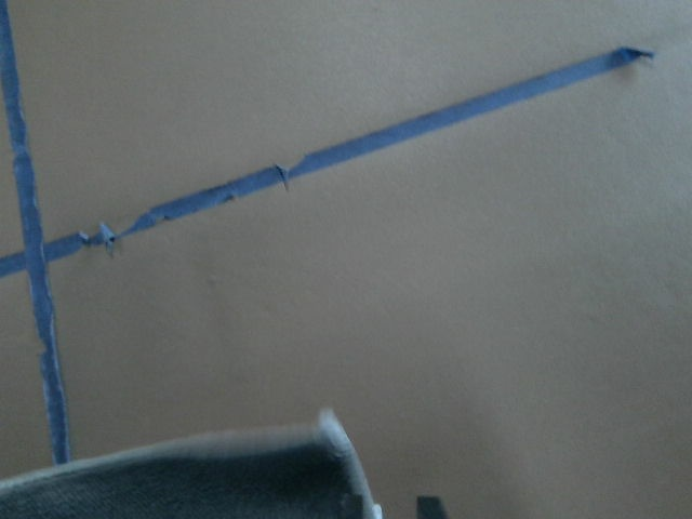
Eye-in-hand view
Question: Could you figure out which of pixel [177, 436] and pixel [36, 78] is farther away?
Answer: pixel [36, 78]

Question: Measured from the camera, is pixel [619, 292] farther than pixel [590, 35]? Yes or no?
Answer: no

Question: How far away from the viewer does pixel [500, 367] sit? No need to be exact. Write numbers in words.
Answer: two hundred thirteen millimetres

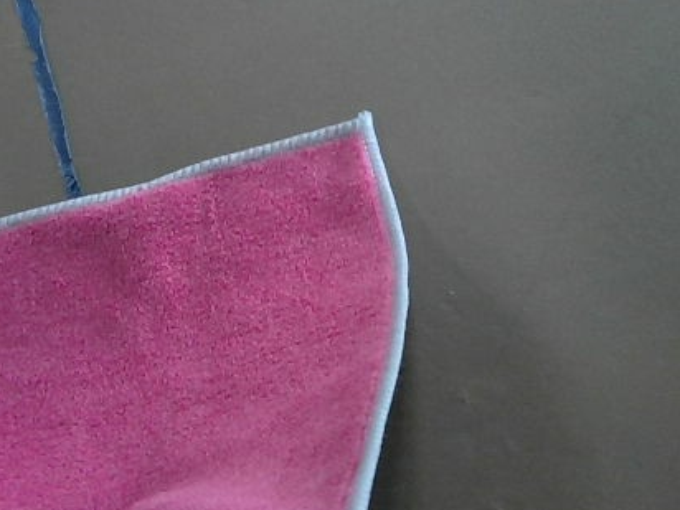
Question: How far away from the viewer does pixel [619, 175] sit? No need to be exact. Write numbers in words.
Answer: three hundred four millimetres

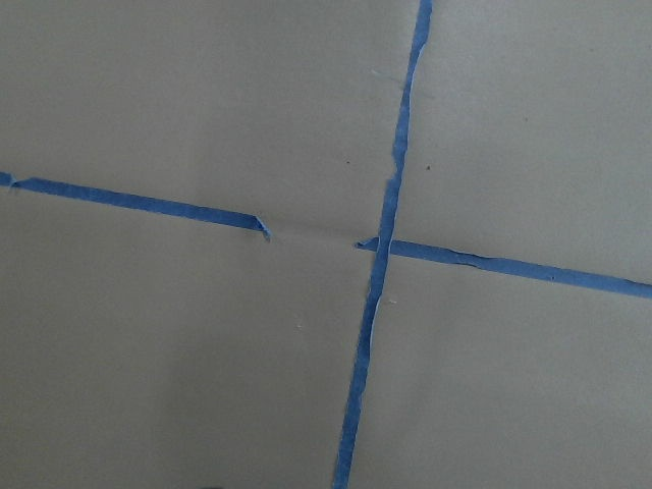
Question: How far away from the viewer does pixel [222, 108] sit? No need to be exact. Write numbers in words.
Answer: three hundred thirty-four millimetres

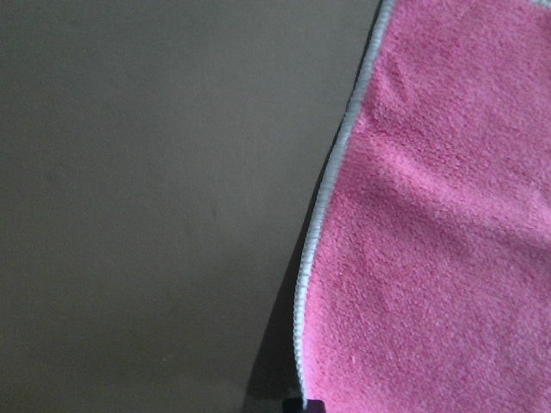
Question: How far away from the viewer does pixel [137, 117] sit? No need to be exact. Write numbers in words.
Answer: one hundred eighty-five millimetres

